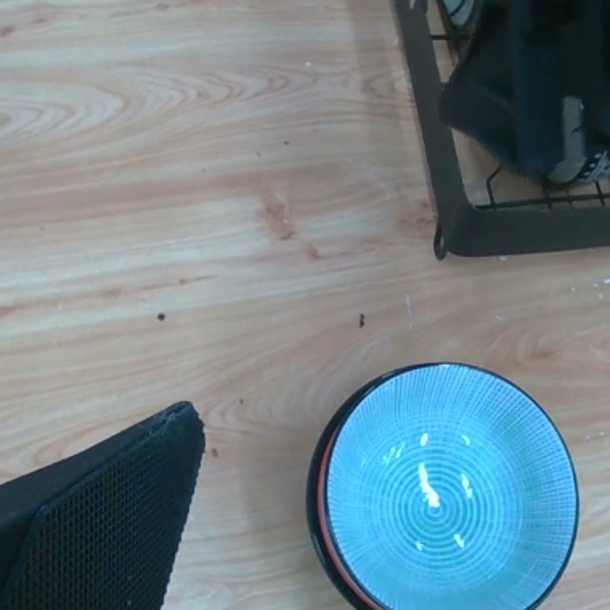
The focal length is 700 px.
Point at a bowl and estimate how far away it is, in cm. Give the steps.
Pixel: (442, 480)
Edges: (309, 504), (577, 504)
Size in pixels = 577 − 309 = 268 px
Real size ≈ 11.6 cm
Distance = focal length × real size / size in pixels = 700 × 11.6 / 268 = 30.3 cm
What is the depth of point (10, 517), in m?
0.084
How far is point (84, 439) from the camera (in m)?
0.354
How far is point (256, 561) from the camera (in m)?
0.349
